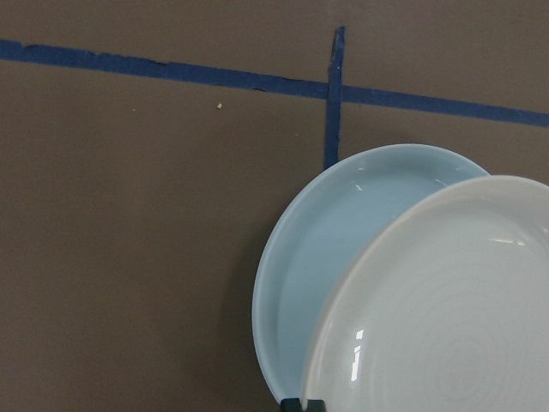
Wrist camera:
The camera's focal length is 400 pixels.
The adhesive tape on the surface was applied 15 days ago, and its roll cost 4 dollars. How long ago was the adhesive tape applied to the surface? 15 days ago.
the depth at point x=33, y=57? 20.0 centimetres
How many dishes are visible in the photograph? Two dishes.
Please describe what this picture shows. A white dish partly covers a pale-blue dish on a brown surface marked with strips of blue tape.
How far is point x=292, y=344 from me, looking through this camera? 23.8 centimetres
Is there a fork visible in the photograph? No, there is not.
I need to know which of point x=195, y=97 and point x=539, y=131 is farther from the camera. point x=539, y=131
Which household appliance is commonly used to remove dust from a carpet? A vacuum cleaner.
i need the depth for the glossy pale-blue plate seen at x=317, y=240 23.9 centimetres
